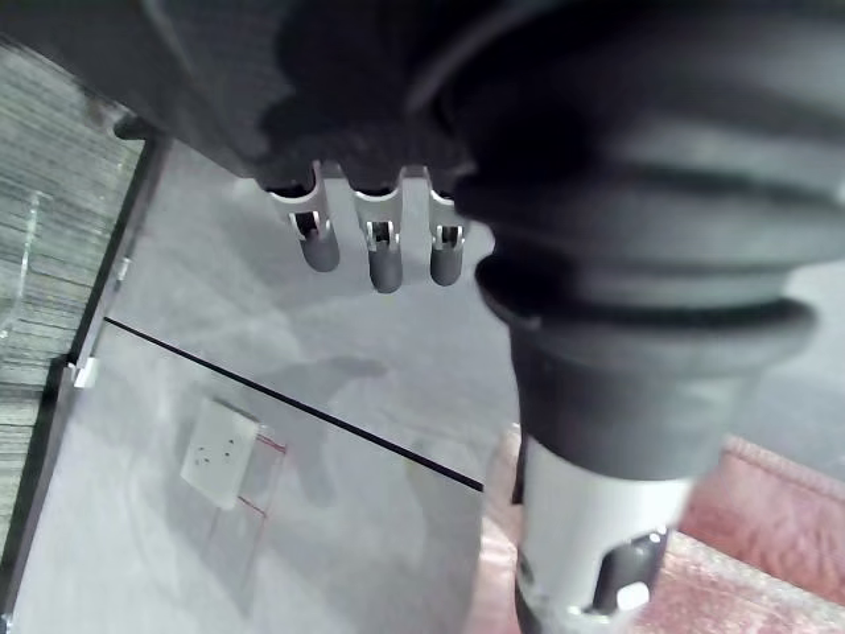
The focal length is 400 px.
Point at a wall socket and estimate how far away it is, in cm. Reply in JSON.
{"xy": [218, 453], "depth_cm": 37.0}
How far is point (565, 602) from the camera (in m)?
0.089
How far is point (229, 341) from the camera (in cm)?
38.9
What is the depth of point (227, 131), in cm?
7.4
